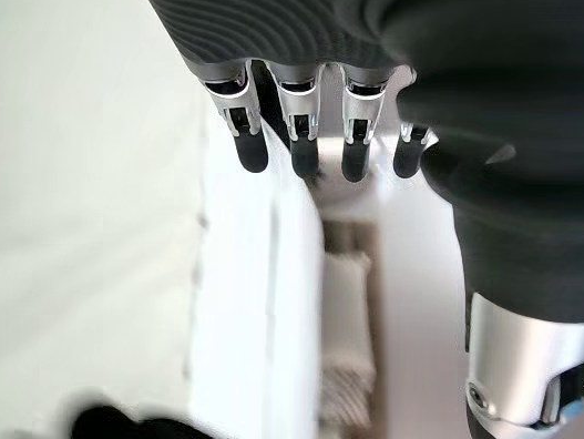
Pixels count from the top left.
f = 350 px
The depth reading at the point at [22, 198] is 34.9cm.
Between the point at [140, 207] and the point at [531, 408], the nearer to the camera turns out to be the point at [531, 408].
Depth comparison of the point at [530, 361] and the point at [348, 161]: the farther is the point at [348, 161].
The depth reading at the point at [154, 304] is 49.1cm.
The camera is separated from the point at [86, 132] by 41.7cm.
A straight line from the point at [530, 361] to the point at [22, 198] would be 41.6cm long.
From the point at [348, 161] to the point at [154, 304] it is 41.6cm.
